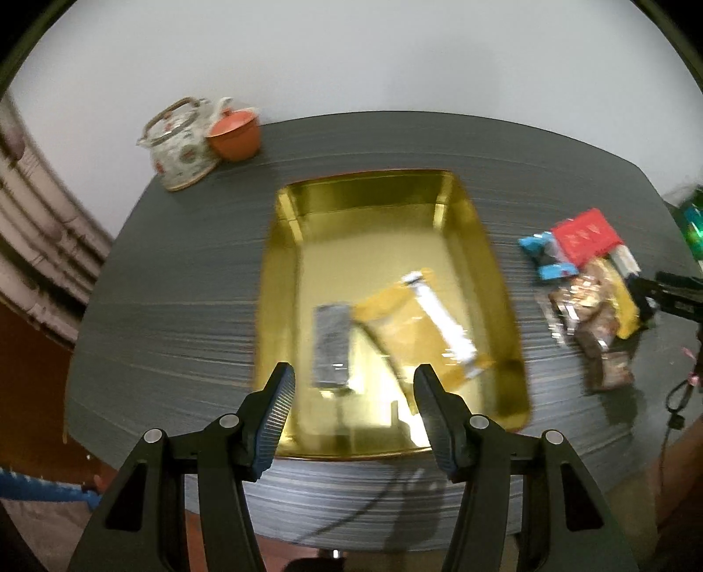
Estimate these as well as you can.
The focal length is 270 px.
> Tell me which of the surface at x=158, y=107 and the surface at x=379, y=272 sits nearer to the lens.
The surface at x=379, y=272
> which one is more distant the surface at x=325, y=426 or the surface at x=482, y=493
The surface at x=325, y=426
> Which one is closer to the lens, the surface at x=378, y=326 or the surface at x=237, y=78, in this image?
The surface at x=378, y=326
